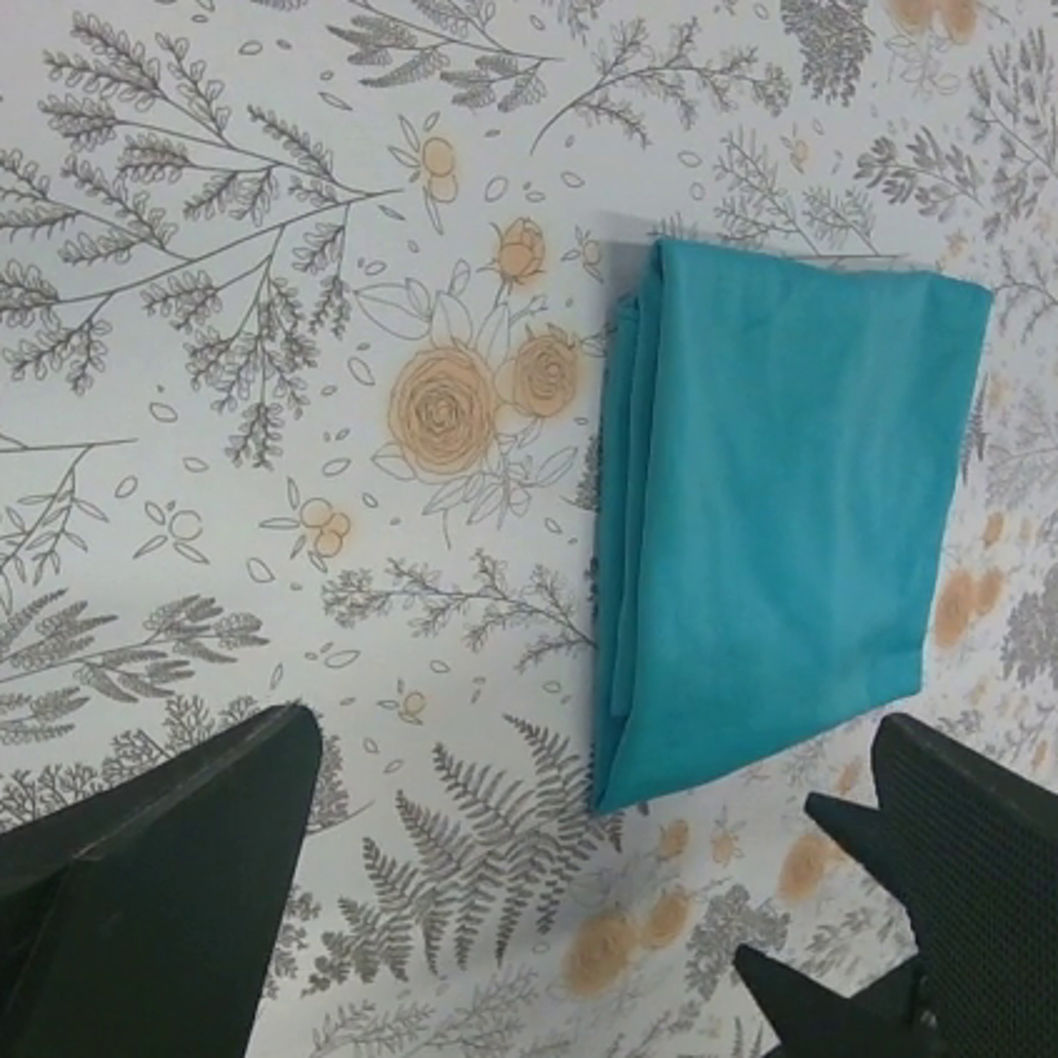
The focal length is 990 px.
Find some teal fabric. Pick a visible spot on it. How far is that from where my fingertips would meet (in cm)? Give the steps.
Where the fingertips would meet: at (586, 728), depth ≈ 14.9 cm
Teal fabric: at (784, 398), depth ≈ 38.0 cm
Forward = object depth − fingertip depth = 38.0 − 14.9 = 23.1 cm
Right of the fingertips ≈ 7.4 cm
Down from the fingertips ≈ -9.9 cm
Total distance = √(forward² + right² + down²) = √(23.1² + 7.4² + (-9.9)²) = 26.2 cm
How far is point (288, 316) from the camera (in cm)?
25.9
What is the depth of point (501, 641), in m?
0.335
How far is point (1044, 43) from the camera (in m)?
0.487
